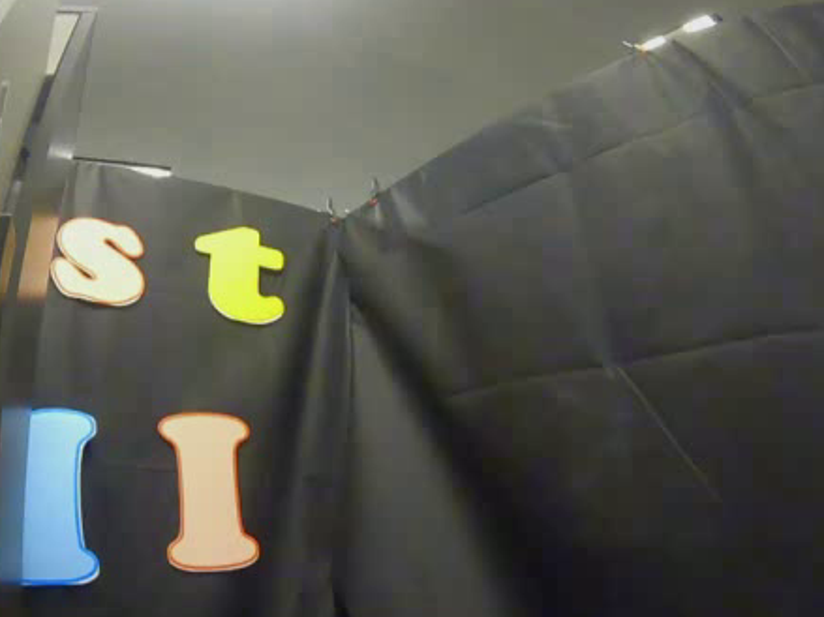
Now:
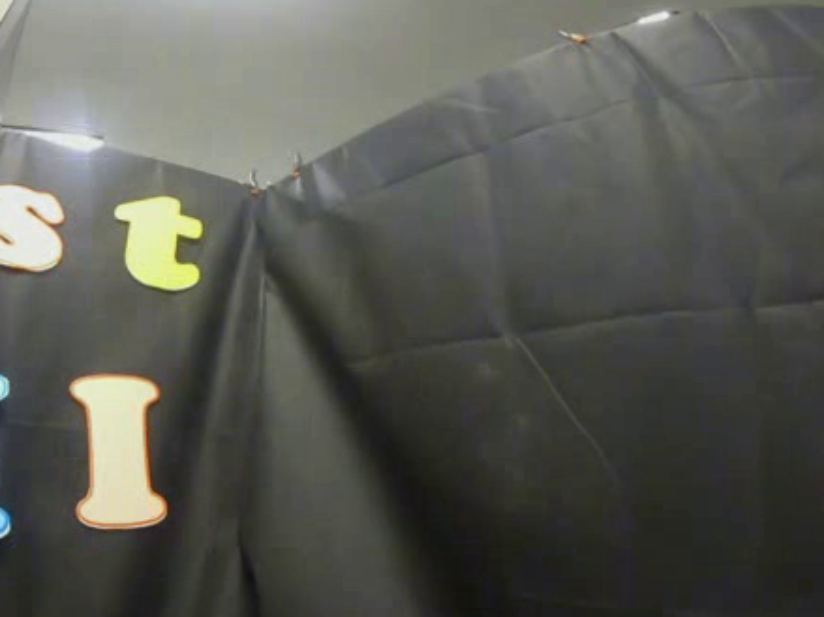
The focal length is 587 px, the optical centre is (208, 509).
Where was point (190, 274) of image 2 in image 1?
[274, 307]
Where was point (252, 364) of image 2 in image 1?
[342, 400]
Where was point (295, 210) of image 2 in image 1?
[377, 238]
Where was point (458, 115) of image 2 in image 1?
[537, 133]
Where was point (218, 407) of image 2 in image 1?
[309, 445]
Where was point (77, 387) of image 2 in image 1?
[166, 426]
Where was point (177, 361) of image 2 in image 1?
[265, 397]
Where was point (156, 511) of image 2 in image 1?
[248, 552]
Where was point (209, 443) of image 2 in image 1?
[300, 482]
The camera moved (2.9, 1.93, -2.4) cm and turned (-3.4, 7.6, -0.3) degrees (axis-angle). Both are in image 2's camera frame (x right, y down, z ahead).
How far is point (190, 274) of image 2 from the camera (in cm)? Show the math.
Match in image 1: (274, 307)
Lens distortion: too large to triangulate
Depth ≈ 115.2 cm
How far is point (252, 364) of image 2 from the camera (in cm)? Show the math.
Match in image 1: (342, 400)
Lens distortion: too large to triangulate
Depth ≈ 118.3 cm
